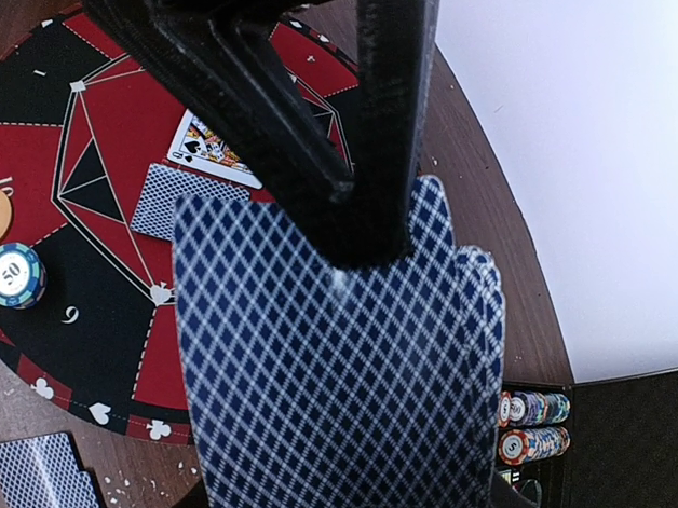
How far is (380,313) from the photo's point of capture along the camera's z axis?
0.063 m

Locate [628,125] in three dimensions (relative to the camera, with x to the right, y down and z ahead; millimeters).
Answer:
(412, -182, 385)

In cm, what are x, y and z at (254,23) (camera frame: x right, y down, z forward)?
(-2.0, -5.3, 7.2)

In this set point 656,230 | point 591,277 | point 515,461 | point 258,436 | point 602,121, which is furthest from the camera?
point 591,277

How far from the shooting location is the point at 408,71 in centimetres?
5.1

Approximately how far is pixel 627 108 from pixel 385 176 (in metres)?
0.548

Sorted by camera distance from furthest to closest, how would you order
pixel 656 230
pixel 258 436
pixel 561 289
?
1. pixel 561 289
2. pixel 656 230
3. pixel 258 436

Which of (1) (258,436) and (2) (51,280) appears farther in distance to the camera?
(2) (51,280)

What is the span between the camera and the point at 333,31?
44.9 cm

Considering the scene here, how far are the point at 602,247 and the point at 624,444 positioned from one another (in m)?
0.282

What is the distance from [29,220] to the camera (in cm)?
19.6

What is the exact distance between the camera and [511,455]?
0.322 meters

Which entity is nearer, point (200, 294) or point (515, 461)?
point (200, 294)

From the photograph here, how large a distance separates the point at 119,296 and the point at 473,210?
1.372ft

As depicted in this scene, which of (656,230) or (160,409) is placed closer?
(160,409)

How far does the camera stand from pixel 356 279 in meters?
0.064

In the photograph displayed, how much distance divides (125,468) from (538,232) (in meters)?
0.601

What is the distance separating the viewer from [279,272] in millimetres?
61

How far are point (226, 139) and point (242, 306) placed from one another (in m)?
0.031

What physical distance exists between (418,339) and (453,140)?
0.500 meters

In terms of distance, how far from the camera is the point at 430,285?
63 millimetres

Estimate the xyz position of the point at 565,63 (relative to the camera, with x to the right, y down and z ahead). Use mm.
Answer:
(352, -298, 442)

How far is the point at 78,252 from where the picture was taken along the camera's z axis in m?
0.211
